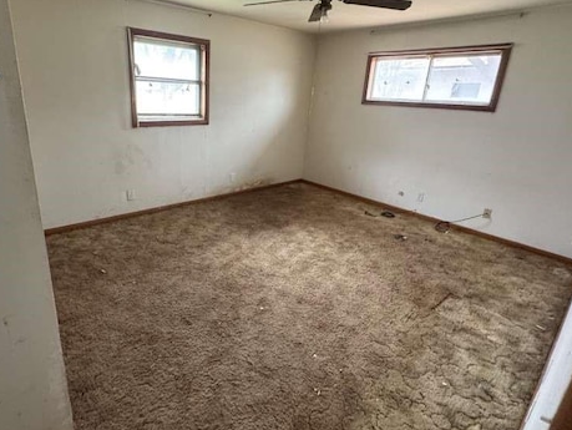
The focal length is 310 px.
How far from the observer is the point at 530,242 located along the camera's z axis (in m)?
3.62

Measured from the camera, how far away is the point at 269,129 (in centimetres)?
465

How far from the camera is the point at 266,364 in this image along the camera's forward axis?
5.88 ft

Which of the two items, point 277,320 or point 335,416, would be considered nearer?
point 335,416

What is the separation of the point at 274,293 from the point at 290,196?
244 centimetres

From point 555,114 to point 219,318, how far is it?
3.50m

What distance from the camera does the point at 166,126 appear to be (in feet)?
11.2

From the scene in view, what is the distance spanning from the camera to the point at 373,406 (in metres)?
1.66

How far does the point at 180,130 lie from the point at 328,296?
2519mm

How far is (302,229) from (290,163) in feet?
6.31

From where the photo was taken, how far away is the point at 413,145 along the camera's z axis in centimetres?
412

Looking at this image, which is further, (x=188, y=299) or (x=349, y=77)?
(x=349, y=77)

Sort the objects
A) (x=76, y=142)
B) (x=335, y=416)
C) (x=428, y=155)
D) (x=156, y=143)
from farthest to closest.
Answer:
1. (x=428, y=155)
2. (x=156, y=143)
3. (x=76, y=142)
4. (x=335, y=416)

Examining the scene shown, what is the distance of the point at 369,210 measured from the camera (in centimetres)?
440

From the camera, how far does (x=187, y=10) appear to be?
3208mm

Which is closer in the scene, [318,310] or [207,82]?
[318,310]

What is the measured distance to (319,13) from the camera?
2500 millimetres

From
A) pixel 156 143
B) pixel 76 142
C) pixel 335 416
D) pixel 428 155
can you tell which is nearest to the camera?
pixel 335 416

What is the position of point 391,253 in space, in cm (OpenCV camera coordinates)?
(98, 35, 324)

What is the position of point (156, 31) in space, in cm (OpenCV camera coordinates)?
(-137, -194, 303)

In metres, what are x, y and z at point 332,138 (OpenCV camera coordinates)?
(0.66, -1.18, 4.90)

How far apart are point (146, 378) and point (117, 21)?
3.10 meters

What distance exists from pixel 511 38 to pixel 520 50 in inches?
6.0
